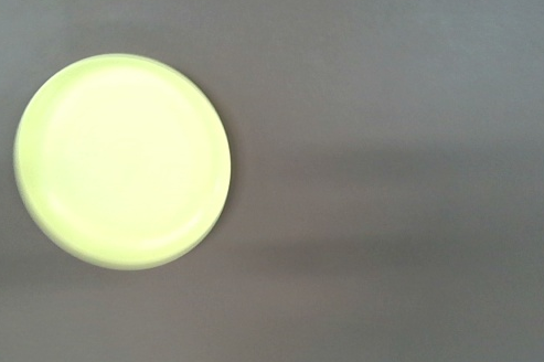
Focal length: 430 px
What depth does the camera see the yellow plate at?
382 mm
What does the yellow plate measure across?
188 mm
